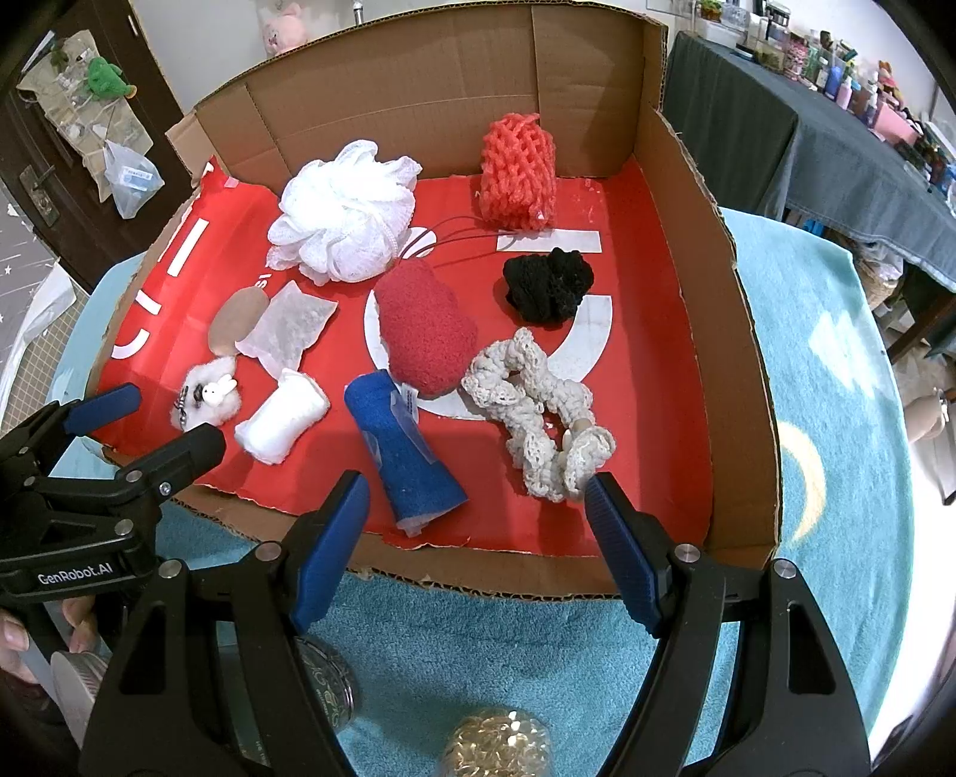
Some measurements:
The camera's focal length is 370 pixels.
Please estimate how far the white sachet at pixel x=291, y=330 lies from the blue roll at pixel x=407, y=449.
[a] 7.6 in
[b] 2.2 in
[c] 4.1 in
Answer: [c] 4.1 in
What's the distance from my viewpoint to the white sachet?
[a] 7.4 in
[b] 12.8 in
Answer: [a] 7.4 in
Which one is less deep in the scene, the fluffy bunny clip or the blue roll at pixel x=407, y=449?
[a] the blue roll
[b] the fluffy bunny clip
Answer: [a] the blue roll
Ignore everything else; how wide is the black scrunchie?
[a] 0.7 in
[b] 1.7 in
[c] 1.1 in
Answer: [b] 1.7 in
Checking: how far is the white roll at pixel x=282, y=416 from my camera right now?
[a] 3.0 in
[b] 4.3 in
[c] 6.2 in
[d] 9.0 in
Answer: [c] 6.2 in
